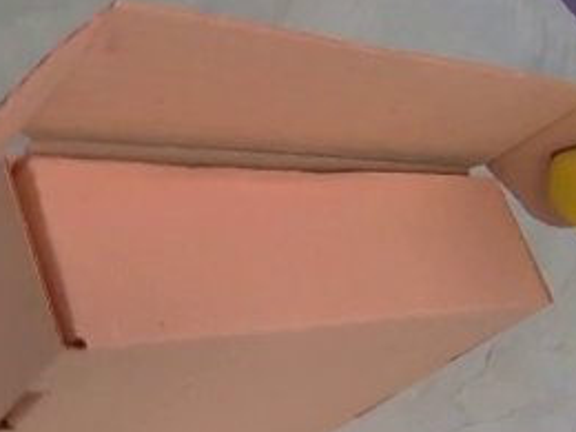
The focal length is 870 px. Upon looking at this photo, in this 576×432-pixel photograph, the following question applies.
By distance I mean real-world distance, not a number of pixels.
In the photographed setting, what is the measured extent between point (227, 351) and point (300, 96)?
53 millimetres

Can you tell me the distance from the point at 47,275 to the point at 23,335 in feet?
0.04

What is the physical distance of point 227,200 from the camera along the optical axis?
0.595 feet

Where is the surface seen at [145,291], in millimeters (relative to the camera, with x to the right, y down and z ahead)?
(-26, 14, 158)

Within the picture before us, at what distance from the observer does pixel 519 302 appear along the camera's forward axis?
22.7 centimetres

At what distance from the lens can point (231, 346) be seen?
0.560 feet

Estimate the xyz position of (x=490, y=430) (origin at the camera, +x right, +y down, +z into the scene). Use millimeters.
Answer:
(84, 89, 360)

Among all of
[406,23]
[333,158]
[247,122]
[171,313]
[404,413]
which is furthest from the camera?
[406,23]

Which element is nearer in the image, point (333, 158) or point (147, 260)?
point (147, 260)

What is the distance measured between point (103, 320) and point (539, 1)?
531 mm

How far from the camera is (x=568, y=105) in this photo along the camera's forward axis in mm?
232

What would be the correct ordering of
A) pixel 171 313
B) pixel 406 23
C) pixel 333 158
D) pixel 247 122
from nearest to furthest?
pixel 171 313 → pixel 247 122 → pixel 333 158 → pixel 406 23

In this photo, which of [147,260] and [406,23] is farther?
[406,23]

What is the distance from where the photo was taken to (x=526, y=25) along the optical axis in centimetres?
58.2

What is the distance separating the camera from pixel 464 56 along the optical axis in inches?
20.39

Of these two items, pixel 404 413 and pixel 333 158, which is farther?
pixel 404 413

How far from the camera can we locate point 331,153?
0.679 feet

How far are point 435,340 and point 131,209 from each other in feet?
0.32

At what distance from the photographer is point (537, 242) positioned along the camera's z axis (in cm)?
45.4

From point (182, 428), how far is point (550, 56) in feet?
1.43

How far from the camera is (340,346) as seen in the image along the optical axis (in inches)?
7.91

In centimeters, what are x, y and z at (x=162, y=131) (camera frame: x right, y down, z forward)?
(-2.5, -1.6, 17.1)
